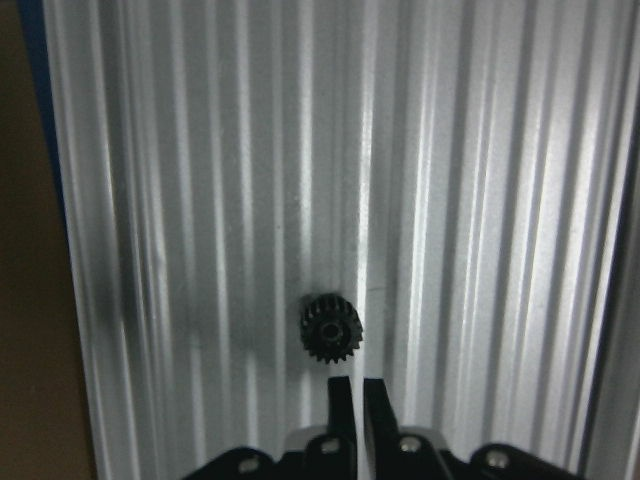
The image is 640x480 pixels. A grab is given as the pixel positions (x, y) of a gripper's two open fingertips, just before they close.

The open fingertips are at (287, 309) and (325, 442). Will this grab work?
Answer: No

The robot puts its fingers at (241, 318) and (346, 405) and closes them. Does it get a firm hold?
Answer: No

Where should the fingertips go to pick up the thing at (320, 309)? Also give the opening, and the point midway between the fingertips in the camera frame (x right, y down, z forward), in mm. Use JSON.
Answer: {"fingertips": [[268, 334], [390, 316]], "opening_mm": 44, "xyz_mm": [3, 30, 166]}

